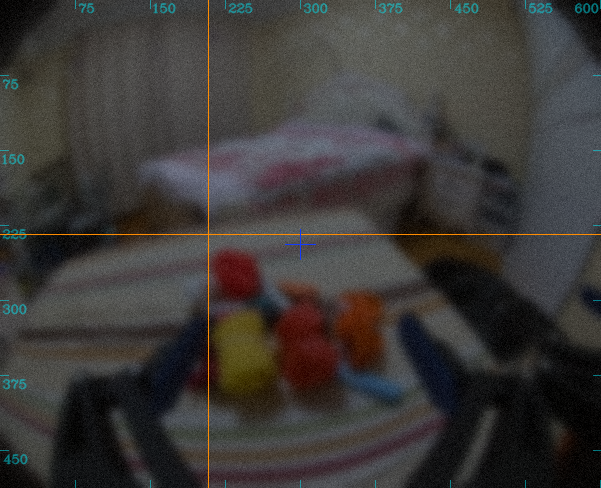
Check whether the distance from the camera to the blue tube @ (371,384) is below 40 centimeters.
yes
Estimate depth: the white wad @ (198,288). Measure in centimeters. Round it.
26
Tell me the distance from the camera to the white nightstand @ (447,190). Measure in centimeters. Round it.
153
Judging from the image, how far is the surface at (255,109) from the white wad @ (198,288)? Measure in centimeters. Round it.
348
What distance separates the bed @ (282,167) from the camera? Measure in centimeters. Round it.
85
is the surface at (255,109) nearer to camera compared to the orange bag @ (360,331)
no
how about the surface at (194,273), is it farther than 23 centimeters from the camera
yes
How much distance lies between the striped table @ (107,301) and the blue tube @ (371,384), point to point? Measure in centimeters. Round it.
39
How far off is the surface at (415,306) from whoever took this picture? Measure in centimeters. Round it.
26
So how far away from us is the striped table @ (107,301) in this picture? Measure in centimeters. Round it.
27
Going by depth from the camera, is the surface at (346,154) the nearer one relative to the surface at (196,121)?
yes
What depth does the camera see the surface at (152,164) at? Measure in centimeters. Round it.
147
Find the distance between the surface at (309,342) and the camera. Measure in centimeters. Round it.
17
